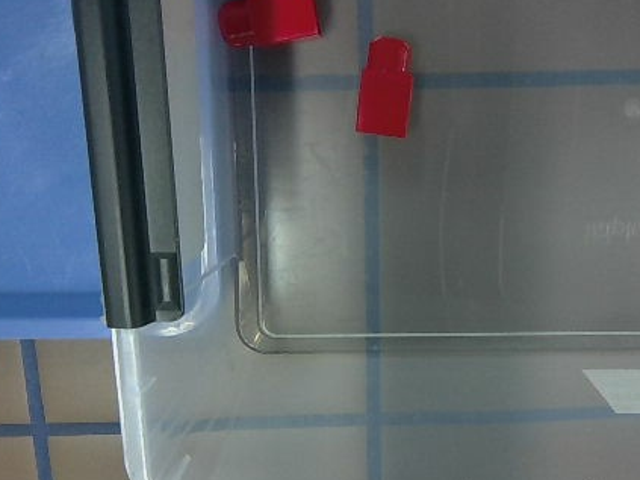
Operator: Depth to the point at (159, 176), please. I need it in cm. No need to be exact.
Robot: About 30cm.
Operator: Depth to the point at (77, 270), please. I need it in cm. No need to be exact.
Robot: About 49cm.
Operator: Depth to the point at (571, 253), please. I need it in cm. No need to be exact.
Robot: About 47cm.
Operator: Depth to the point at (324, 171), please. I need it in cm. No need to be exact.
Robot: About 47cm.
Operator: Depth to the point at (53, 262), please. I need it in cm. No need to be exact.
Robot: About 49cm.
